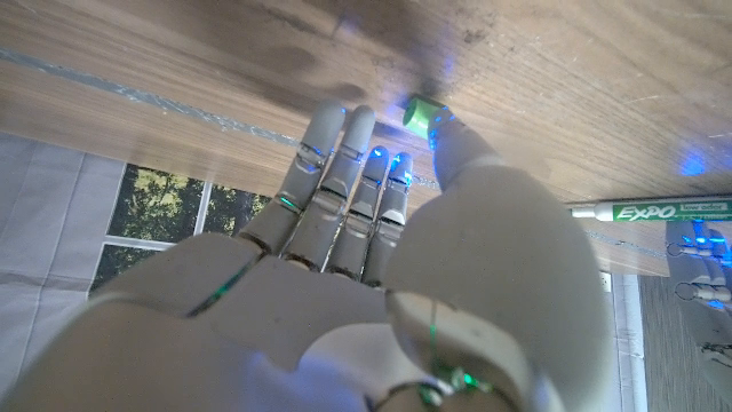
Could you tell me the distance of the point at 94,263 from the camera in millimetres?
370

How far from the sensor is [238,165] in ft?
1.028

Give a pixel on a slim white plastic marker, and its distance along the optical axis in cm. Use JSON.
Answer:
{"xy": [652, 211], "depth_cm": 21.9}

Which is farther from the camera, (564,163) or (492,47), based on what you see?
(564,163)

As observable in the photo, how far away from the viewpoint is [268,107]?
0.181 metres

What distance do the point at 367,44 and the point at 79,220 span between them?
0.497 m

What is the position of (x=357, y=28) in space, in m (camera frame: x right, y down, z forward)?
(-0.006, -0.075, 0.112)

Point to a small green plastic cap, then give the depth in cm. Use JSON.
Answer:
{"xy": [424, 111], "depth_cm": 14.0}

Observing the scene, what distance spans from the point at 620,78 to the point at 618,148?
2.68 inches

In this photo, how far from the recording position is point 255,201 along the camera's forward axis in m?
0.453

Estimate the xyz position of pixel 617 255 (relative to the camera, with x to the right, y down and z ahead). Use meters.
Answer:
(0.438, 0.066, 0.454)

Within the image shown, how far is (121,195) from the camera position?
391 millimetres

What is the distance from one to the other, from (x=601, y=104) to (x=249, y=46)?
18.1cm

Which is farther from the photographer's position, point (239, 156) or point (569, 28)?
point (239, 156)

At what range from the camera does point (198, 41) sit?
133 millimetres

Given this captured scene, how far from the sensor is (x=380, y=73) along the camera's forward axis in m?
0.134

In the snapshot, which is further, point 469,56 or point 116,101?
point 116,101

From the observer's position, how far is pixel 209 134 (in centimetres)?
24.0

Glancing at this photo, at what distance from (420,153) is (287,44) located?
12.1 centimetres
